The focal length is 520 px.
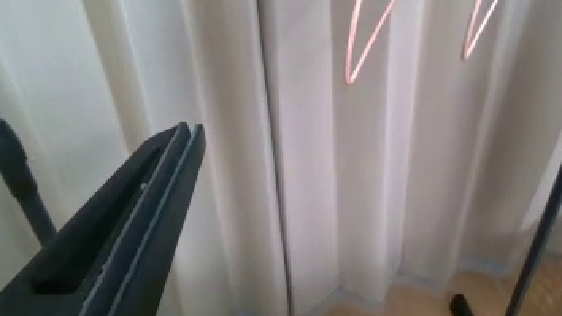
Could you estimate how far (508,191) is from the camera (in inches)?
46.73

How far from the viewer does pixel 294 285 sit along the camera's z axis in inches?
47.15

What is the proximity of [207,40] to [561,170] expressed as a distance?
22.65 inches

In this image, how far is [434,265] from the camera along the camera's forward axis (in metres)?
1.30

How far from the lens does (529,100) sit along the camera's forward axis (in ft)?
3.35

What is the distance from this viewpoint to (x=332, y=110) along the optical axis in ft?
3.16

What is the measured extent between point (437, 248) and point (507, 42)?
573 mm

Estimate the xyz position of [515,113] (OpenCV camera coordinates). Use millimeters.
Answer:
(494, -96, 1050)

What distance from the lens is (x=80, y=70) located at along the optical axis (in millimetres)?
811

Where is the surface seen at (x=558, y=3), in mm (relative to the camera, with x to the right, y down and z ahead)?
(499, -280, 883)

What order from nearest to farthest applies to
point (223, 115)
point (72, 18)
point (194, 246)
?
point (72, 18)
point (223, 115)
point (194, 246)

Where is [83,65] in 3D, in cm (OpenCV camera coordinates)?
(-28.6, -13.6, 80.9)

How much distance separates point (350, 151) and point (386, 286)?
44.7 cm

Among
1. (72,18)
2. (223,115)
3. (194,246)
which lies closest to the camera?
(72,18)

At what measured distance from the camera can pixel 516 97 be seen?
3.371ft

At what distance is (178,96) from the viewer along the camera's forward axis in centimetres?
86.6

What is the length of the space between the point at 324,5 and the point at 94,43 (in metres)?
0.34

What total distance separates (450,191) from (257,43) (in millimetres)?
575

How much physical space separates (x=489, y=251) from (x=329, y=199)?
54.2cm

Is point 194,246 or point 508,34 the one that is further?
point 194,246

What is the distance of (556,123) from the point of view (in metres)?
1.03

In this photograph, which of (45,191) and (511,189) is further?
(511,189)
